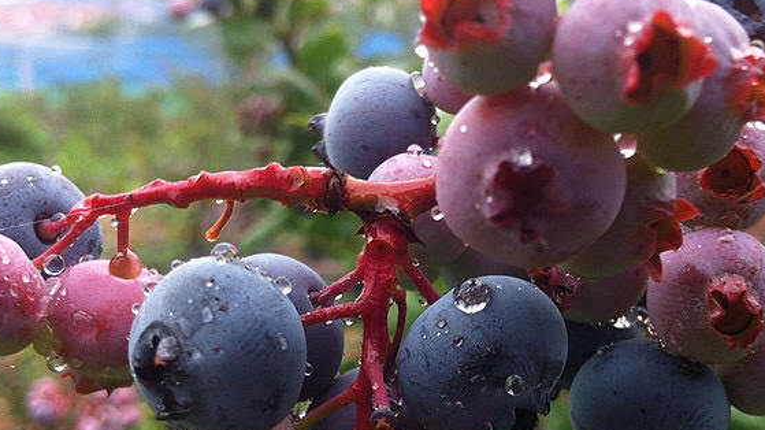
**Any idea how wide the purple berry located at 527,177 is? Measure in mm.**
Around 16mm.

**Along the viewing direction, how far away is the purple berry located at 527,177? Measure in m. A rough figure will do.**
Around 0.10m.

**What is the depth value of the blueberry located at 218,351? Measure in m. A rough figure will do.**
Around 0.11m.

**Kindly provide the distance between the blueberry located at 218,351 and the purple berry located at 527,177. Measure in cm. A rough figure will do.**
Around 3cm.

